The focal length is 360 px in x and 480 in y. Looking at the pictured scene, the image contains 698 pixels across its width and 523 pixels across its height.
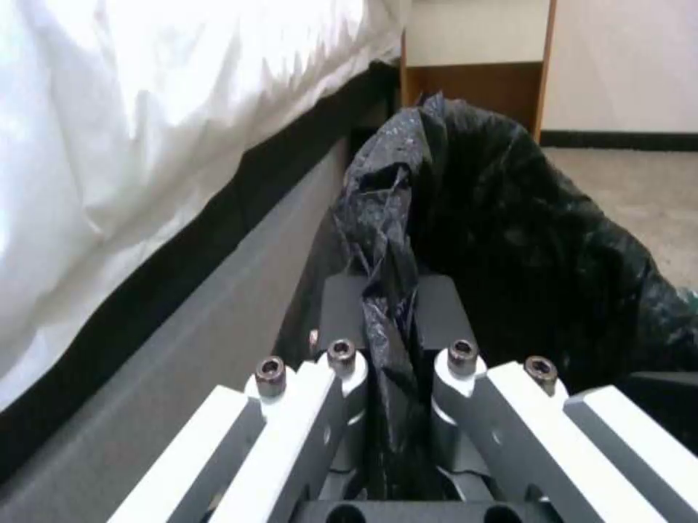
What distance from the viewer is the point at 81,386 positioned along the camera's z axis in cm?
35.8

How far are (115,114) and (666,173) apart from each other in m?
1.365

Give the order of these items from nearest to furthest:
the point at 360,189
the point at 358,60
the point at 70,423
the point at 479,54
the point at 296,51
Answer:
the point at 360,189, the point at 70,423, the point at 296,51, the point at 358,60, the point at 479,54

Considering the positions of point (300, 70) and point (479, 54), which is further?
point (479, 54)

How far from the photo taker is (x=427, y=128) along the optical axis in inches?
5.98

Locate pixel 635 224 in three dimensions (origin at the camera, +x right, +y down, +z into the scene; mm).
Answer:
(710, -81, 885)

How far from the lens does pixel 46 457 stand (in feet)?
1.091

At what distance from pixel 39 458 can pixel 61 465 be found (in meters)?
0.019

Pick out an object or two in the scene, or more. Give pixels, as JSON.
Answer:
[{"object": "black bag", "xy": [509, 217]}]

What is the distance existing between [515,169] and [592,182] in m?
1.085

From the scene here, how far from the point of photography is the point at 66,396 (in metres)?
0.344

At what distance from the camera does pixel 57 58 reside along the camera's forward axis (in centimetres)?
27.0

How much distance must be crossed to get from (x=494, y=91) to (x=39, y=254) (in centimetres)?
111.7

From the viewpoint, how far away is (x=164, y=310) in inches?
17.61

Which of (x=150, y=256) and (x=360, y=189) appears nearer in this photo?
(x=360, y=189)

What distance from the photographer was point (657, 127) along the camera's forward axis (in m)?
1.147

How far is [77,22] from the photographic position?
11.16 inches

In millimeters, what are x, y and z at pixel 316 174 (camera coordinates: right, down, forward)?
(-77, -156, 805)
